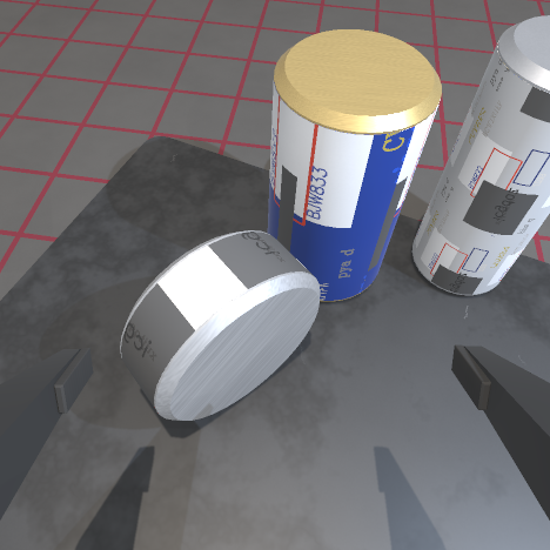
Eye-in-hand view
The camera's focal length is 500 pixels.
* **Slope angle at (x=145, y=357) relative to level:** 61 degrees
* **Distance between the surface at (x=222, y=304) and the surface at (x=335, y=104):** 8.3 centimeters
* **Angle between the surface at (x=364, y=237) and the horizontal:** 90 degrees
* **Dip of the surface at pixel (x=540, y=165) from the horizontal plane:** 90 degrees
